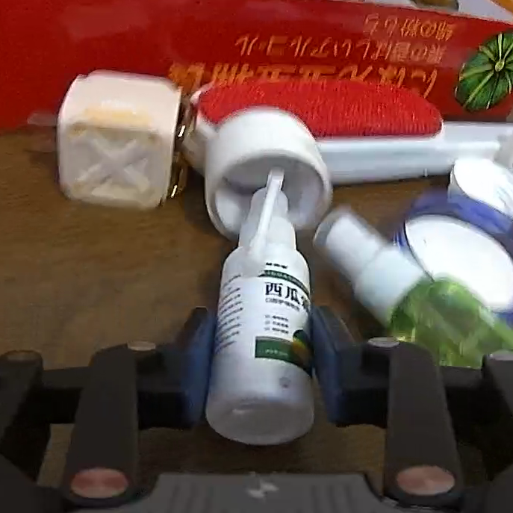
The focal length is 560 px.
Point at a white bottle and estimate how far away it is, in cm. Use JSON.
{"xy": [260, 387], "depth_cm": 12.0}
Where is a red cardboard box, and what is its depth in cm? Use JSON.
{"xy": [202, 3], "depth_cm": 22.2}
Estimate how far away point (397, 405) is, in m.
0.080
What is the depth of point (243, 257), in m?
0.157
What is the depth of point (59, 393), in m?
0.091
